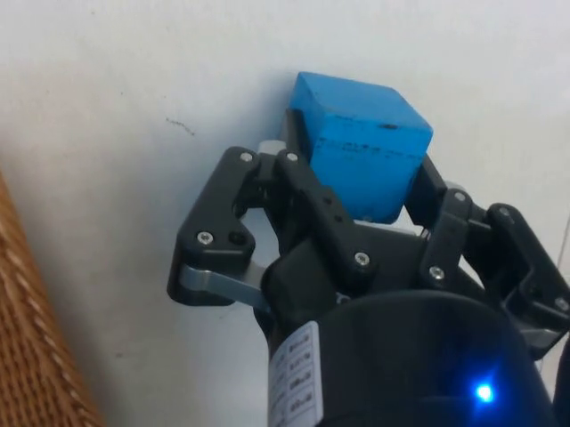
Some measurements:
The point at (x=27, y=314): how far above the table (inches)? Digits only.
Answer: 2.6
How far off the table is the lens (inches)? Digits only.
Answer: 10.3
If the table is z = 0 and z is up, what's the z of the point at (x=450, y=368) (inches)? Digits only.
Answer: 7.8
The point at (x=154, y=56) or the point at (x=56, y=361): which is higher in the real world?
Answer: point at (x=56, y=361)
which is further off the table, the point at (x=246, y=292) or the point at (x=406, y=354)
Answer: point at (x=406, y=354)
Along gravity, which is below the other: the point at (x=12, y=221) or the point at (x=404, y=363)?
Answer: point at (x=12, y=221)
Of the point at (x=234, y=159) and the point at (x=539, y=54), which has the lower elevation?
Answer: point at (x=539, y=54)
